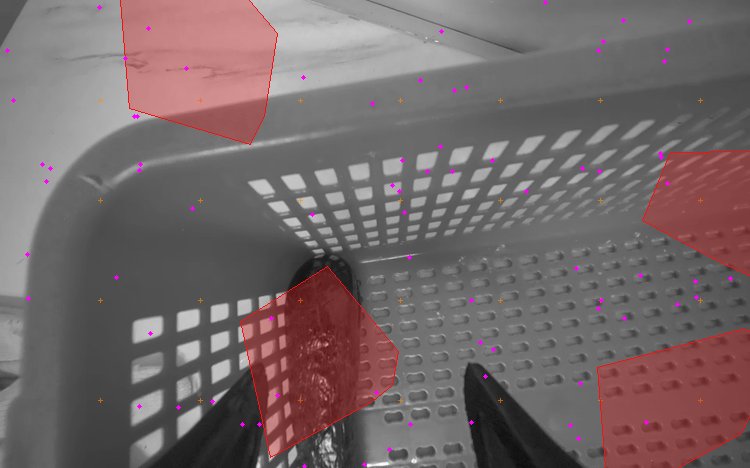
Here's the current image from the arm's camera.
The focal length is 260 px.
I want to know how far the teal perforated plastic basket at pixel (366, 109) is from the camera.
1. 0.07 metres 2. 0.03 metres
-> 1.
